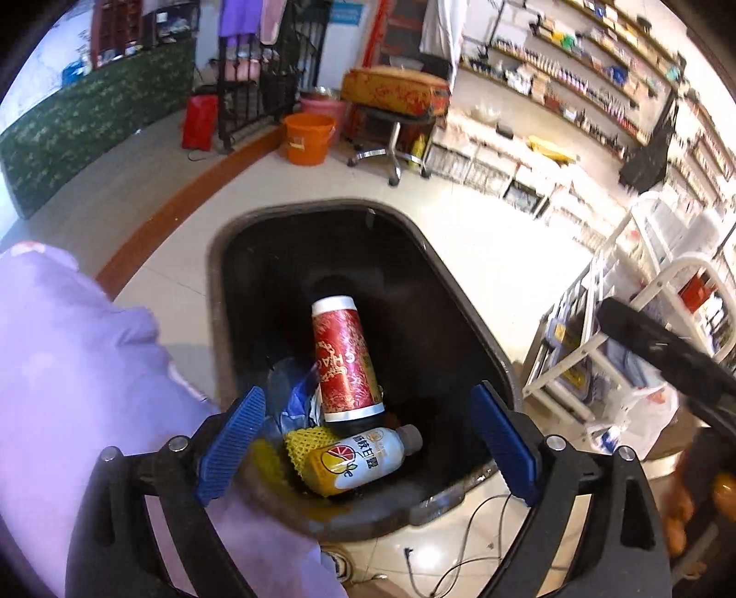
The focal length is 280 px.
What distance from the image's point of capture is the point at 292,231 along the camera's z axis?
29.2cm

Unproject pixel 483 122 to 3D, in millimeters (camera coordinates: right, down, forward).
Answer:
(747, -1227, 1447)

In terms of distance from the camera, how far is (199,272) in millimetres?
919

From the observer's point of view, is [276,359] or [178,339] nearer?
[276,359]

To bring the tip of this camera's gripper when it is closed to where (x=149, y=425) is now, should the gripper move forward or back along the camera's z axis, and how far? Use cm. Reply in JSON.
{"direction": "back", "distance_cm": 2.3}

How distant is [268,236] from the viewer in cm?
27.8

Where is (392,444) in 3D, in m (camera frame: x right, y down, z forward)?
(0.028, 0.164, 0.315)

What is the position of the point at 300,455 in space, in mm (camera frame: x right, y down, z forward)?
(-87, 185, 316)

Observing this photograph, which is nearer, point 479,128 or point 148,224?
point 148,224

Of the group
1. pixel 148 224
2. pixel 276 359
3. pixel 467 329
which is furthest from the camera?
pixel 148 224

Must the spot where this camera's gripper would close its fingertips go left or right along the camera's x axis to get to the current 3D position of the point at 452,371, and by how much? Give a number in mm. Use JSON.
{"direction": "right", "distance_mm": 85}

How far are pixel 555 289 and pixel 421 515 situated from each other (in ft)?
4.948

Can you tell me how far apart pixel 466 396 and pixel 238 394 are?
0.671ft

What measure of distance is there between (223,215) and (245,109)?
2.295 ft

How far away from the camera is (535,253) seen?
1.406 metres

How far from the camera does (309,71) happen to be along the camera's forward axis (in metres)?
1.504

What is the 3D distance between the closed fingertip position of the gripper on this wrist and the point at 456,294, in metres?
0.153

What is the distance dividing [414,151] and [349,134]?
1.631 feet

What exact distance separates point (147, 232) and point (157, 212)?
91 millimetres

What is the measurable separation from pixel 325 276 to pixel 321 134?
130.5 cm

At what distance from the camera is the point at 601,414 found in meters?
0.598

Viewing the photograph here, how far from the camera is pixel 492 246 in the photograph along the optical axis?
133.1 cm

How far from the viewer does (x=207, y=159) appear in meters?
1.126

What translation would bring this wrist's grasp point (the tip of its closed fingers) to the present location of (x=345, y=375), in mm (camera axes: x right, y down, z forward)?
(-30, 50, 225)

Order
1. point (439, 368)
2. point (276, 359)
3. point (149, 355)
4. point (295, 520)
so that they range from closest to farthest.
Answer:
point (295, 520) < point (149, 355) < point (439, 368) < point (276, 359)

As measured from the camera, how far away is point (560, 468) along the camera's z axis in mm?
54
